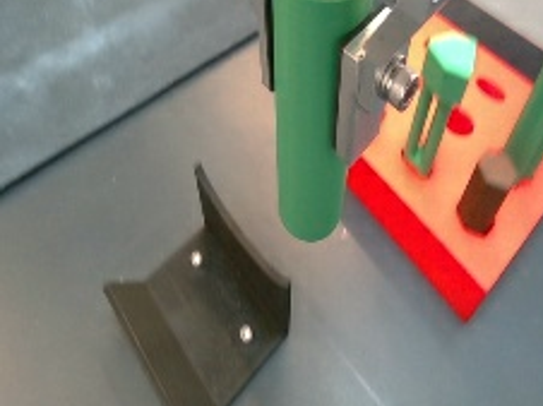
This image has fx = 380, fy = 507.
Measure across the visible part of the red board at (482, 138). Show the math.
True size ≈ 23.5 cm
Opposite edges: (403, 248), (526, 79)
Size in pixels = √((526 - 403)² + (248 - 79)²) = 209 px
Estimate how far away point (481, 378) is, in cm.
32.7
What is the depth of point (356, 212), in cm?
40.8
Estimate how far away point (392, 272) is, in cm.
37.4
